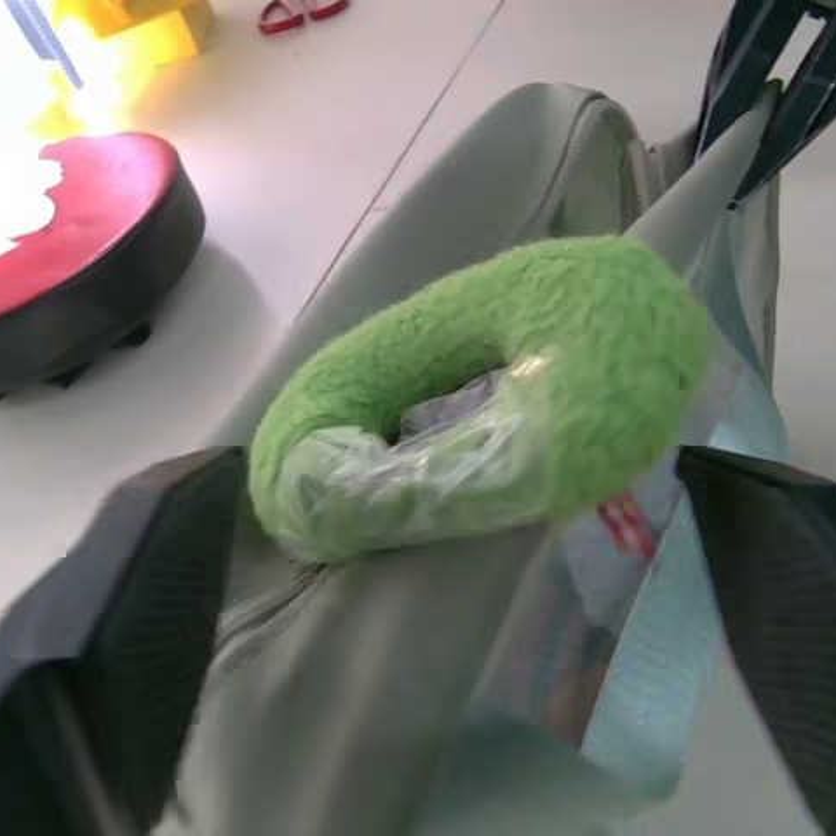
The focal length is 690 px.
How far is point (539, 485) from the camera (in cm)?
7.7
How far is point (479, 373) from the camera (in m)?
0.093
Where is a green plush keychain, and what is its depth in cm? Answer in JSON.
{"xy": [600, 335], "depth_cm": 7.8}
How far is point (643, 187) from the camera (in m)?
0.183
